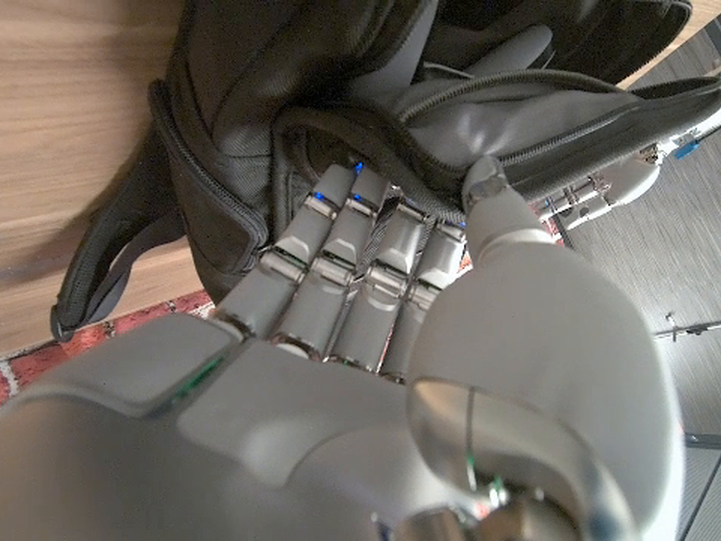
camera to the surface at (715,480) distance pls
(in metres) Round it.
1.44 metres
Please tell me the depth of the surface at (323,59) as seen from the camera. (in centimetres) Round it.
13 centimetres
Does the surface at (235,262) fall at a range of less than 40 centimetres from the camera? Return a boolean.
true
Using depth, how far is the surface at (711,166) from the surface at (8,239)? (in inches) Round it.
88 inches
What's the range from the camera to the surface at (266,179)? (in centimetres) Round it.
19 centimetres
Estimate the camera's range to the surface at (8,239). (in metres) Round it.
0.33 metres
